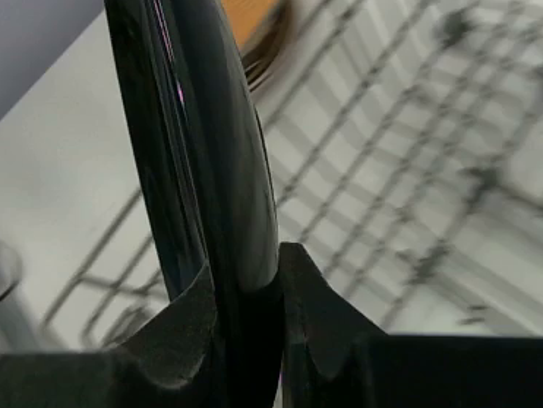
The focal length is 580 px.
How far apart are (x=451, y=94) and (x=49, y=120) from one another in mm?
512

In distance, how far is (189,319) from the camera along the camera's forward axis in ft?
0.30

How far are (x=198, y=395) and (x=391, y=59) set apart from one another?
1.810ft

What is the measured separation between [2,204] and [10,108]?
5.82 inches

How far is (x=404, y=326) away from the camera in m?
0.47

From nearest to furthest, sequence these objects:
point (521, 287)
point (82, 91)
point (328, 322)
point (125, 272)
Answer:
1. point (328, 322)
2. point (521, 287)
3. point (125, 272)
4. point (82, 91)

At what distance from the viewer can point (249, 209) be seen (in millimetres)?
105

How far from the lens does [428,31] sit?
566 mm

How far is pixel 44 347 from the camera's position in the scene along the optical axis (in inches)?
24.78

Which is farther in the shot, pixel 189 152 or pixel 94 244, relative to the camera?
pixel 94 244

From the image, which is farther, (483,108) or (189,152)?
(483,108)

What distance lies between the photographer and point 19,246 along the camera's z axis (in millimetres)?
696

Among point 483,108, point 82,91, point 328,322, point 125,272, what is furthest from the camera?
point 82,91

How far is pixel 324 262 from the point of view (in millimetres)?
526

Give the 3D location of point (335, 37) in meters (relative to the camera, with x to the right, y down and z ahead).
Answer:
(0.069, -0.179, 0.606)

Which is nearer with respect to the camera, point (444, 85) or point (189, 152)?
point (189, 152)

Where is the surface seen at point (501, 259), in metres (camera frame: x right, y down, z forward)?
(0.181, 0.044, 0.459)

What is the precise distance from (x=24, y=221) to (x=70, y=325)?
16.3cm

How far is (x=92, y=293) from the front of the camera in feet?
2.06

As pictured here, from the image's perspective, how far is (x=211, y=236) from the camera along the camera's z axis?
3.95 inches

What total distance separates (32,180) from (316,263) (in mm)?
404

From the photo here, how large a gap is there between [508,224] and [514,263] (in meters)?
0.03

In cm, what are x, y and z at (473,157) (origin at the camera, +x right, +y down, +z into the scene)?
(17.4, -4.1, 49.6)
